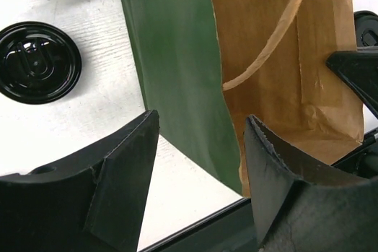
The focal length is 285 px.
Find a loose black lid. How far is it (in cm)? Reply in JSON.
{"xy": [33, 61], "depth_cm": 31.3}
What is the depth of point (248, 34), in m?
0.303
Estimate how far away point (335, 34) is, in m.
0.214
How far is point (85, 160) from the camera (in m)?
0.082
